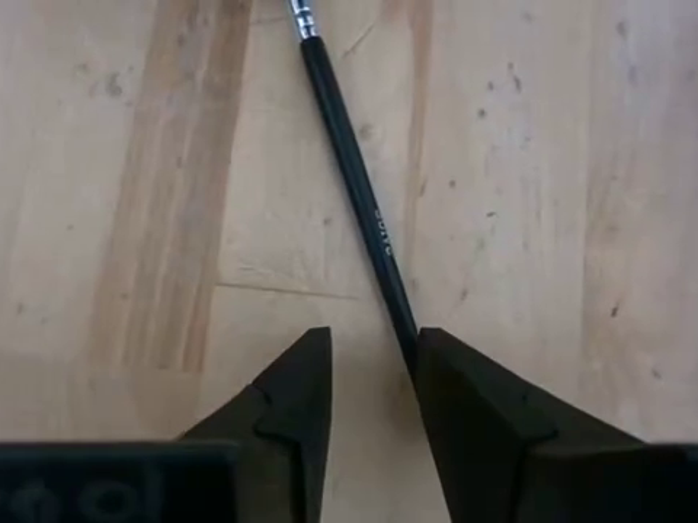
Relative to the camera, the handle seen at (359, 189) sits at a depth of 12 centimeters.
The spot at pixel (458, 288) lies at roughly 12 centimeters from the camera.
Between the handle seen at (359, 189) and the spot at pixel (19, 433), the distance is 10 centimeters.
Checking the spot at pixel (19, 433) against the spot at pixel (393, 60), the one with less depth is the spot at pixel (19, 433).
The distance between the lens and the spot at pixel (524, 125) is 13 centimeters.
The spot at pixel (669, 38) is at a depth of 14 centimeters.
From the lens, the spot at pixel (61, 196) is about 11 centimeters away.
